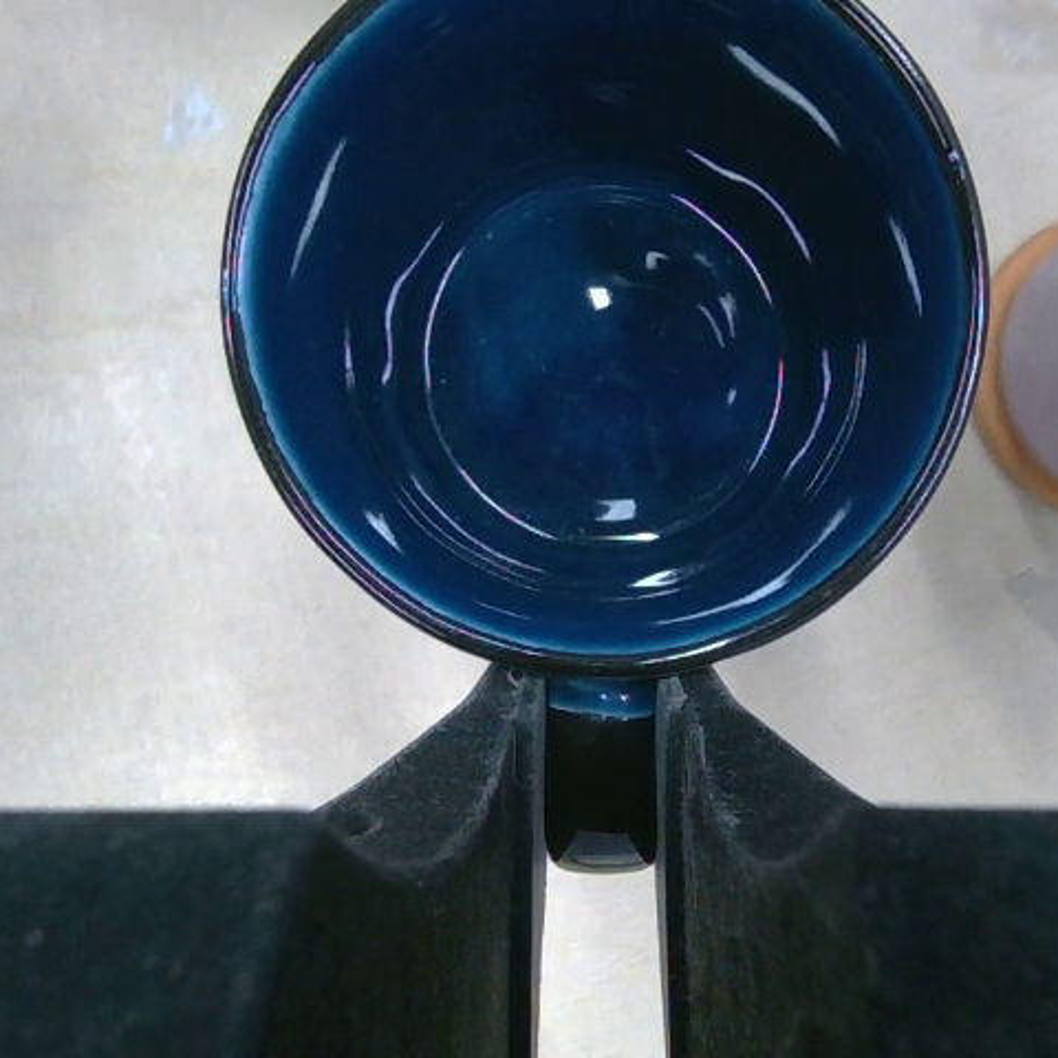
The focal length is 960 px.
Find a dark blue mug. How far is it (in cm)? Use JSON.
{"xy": [605, 232], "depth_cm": 15.2}
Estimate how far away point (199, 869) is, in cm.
3.3
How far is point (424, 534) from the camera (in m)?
0.14
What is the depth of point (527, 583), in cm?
14.1
